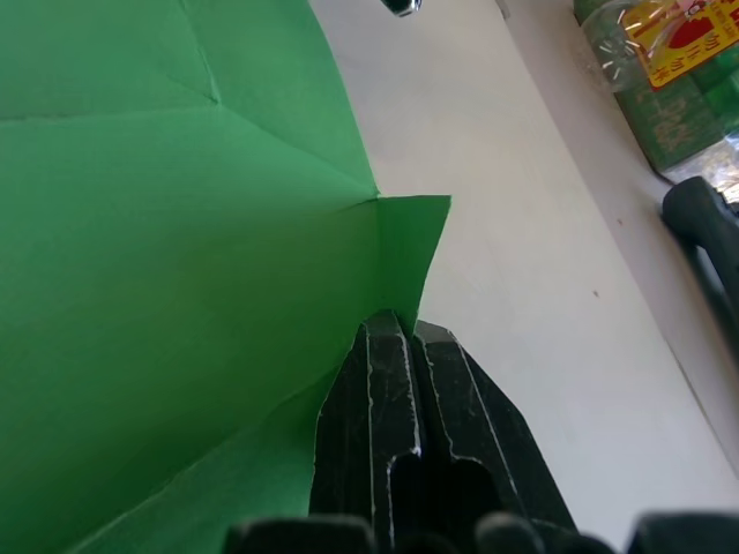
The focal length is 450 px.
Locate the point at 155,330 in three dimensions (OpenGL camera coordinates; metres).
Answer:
(-0.040, -0.011, -0.084)

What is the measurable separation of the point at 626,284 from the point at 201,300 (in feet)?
0.720

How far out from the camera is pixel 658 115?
0.332 m

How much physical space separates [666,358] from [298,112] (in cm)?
21.2

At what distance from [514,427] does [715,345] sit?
0.280m

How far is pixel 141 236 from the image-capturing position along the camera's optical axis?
9.1 centimetres

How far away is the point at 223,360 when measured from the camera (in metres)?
0.087

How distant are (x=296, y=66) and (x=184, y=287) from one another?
0.085m

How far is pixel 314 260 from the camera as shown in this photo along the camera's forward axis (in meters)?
0.113

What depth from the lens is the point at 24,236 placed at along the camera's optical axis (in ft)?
0.261

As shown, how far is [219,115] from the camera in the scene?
11.6 centimetres

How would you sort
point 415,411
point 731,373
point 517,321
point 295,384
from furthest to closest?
point 731,373
point 517,321
point 295,384
point 415,411

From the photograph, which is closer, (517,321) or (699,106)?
(517,321)

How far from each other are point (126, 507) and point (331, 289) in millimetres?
60

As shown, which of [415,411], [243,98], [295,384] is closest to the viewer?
[415,411]

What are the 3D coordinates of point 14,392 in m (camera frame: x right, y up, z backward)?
(-0.056, -0.019, -0.070)

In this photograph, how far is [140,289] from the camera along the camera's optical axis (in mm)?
86

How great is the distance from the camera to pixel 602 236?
0.243 metres

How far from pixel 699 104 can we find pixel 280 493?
0.372 metres

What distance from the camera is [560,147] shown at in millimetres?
263

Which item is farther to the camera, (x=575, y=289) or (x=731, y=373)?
(x=731, y=373)

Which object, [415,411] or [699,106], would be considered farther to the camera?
[699,106]

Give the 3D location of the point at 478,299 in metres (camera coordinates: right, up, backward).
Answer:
(0.038, -0.009, -0.156)
